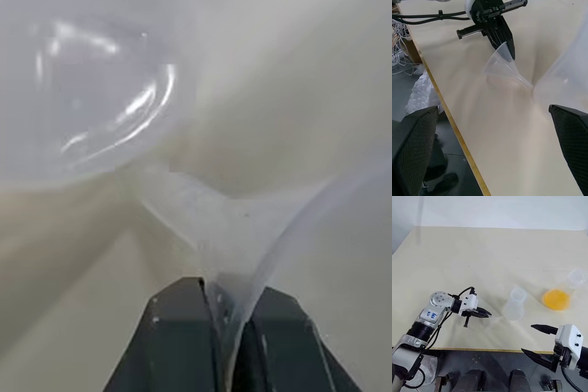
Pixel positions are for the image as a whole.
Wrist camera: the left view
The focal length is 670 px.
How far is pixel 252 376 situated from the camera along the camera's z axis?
0.224 feet

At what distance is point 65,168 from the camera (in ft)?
0.508

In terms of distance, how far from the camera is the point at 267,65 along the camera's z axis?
18.9 cm

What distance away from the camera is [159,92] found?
0.169m

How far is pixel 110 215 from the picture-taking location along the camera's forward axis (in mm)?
152

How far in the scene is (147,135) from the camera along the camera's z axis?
0.530ft

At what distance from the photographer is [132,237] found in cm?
14.8

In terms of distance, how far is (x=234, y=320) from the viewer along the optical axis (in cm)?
7.6

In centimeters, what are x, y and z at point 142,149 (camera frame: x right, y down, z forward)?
(-1.3, -1.1, 15.9)

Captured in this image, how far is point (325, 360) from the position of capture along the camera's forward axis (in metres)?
0.070

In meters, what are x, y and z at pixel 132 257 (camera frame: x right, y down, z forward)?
(-0.014, 0.014, 0.146)
